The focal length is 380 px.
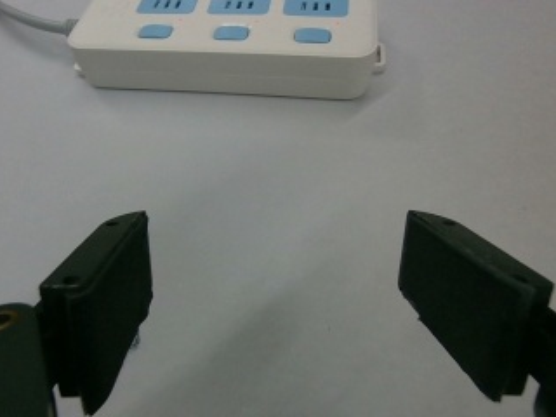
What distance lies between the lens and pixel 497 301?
0.073m

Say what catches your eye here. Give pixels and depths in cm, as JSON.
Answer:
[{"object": "strip", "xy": [226, 52], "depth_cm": 18.9}]

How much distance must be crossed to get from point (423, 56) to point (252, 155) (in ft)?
0.406

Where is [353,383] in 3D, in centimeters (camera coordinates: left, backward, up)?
(-2.7, -13.8, -6.3)

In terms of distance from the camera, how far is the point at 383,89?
21.6 centimetres

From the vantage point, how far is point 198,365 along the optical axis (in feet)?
0.457

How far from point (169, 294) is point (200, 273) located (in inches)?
0.61

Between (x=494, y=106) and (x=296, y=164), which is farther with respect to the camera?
(x=494, y=106)

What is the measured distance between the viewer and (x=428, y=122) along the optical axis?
0.667 feet

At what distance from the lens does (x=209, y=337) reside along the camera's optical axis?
145 millimetres

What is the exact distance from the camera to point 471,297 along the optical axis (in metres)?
0.079

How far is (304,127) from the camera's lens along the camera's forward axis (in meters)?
0.201

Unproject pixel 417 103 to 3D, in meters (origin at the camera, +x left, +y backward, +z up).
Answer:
(-0.075, -0.211, 0.057)

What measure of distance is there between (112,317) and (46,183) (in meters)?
0.144

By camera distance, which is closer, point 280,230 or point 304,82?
point 280,230

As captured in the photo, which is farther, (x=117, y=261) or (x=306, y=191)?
(x=306, y=191)

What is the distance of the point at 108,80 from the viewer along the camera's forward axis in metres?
0.211

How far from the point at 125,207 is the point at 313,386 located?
11.4cm
